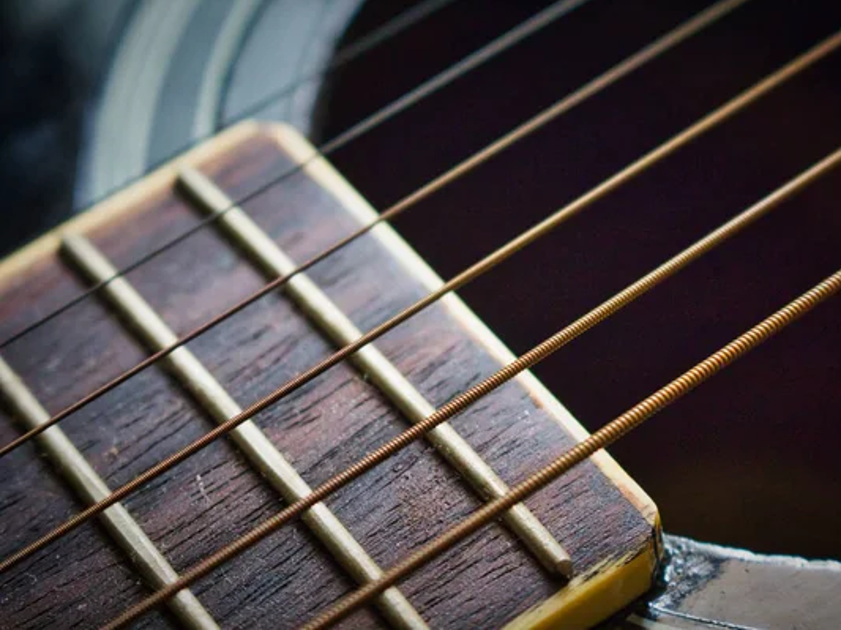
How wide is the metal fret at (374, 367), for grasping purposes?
0.2 cm
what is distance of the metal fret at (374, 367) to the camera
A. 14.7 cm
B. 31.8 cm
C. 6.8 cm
A.
